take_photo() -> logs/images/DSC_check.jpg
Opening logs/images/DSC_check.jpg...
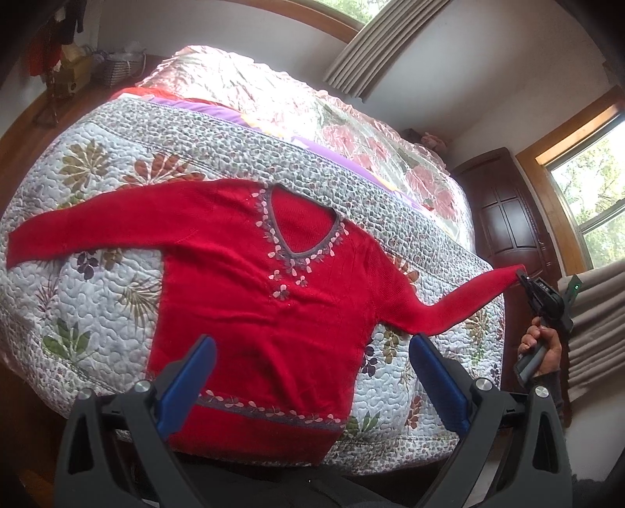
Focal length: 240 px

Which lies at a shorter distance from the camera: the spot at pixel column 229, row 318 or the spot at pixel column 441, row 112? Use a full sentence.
Of the two, the spot at pixel column 229, row 318 and the spot at pixel column 441, row 112, the one nearest the camera is the spot at pixel column 229, row 318.
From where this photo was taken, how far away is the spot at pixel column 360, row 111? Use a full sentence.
The depth of the spot at pixel column 360, row 111 is 168 cm.
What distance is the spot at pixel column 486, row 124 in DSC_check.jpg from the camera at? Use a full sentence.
Seen from the camera, the spot at pixel column 486, row 124 in DSC_check.jpg lies at a depth of 142 cm.
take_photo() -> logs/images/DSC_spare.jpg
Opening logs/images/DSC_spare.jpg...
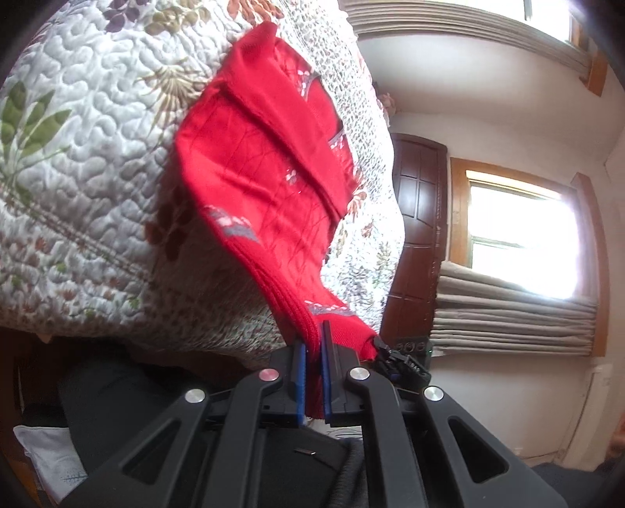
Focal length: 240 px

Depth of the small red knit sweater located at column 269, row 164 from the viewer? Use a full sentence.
The small red knit sweater located at column 269, row 164 appears at a camera distance of 33 cm.
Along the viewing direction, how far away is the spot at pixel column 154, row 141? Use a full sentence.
Measured from the camera, the spot at pixel column 154, row 141 is 18 cm away.
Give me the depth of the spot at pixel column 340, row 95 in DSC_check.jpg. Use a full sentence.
The scene depth at the spot at pixel column 340, row 95 in DSC_check.jpg is 155 cm.
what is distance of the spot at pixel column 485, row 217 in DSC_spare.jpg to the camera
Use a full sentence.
The camera sees the spot at pixel column 485, row 217 in DSC_spare.jpg at a depth of 154 cm.
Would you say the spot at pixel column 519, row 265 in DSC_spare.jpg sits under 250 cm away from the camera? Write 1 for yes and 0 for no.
1
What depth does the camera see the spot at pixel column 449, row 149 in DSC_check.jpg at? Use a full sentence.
The picture puts the spot at pixel column 449, row 149 in DSC_check.jpg at a depth of 174 cm.
